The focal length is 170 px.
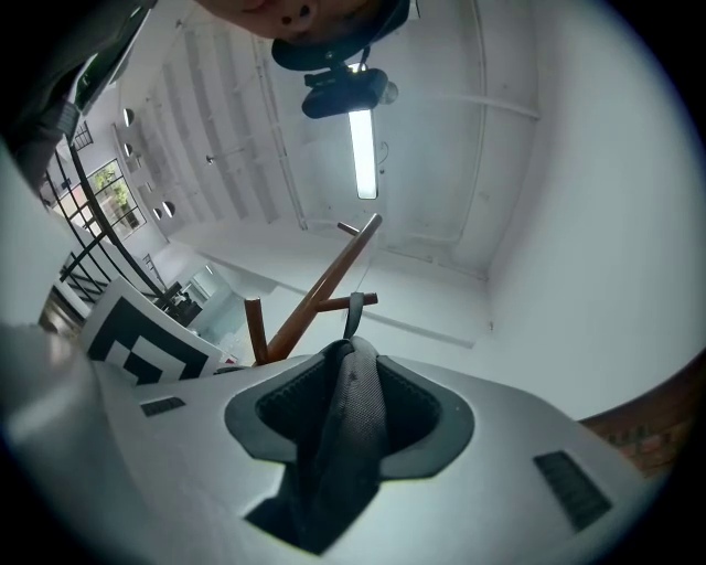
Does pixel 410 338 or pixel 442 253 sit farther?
pixel 442 253

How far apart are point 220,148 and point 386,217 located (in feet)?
11.972

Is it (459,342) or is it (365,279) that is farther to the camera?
(365,279)

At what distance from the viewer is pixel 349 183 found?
2.160 m

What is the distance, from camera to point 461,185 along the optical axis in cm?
140.0

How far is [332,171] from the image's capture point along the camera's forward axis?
2.145 metres

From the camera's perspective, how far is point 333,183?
7.474 ft

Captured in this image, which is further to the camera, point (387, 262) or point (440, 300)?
point (387, 262)

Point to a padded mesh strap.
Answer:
(350, 408)

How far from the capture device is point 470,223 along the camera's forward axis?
60.22 inches

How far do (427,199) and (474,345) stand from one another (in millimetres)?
1586

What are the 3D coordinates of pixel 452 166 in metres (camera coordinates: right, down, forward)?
(1.017, -1.080, 1.316)

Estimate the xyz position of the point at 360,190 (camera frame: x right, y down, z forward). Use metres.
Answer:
(0.112, -0.871, 1.592)

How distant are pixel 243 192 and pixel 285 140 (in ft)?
6.470

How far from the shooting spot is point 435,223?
182.6 cm

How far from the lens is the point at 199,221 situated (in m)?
3.681

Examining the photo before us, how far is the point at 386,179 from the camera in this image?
70.43 inches

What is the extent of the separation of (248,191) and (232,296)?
3.127 m
